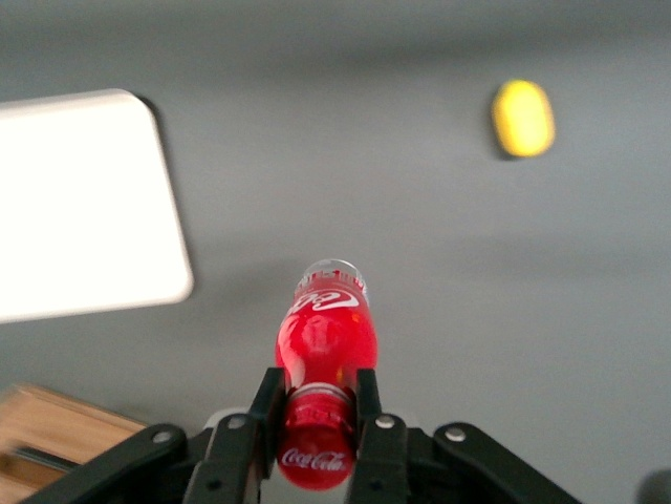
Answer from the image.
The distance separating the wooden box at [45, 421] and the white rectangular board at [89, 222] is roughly 281 mm.
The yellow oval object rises 50 mm from the tabletop.
